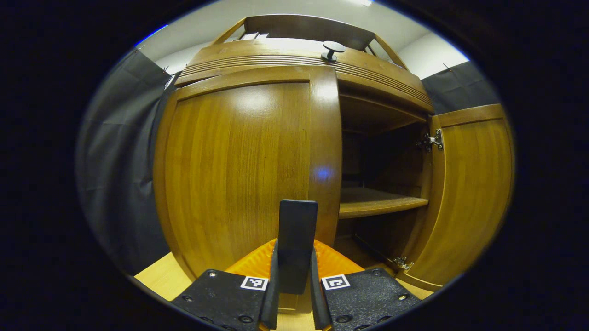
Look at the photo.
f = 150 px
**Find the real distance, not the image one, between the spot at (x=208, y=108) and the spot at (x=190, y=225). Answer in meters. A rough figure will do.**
0.20 m

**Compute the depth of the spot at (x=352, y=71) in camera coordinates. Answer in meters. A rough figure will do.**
0.19 m

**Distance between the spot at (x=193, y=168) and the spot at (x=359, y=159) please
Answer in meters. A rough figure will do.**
0.58 m

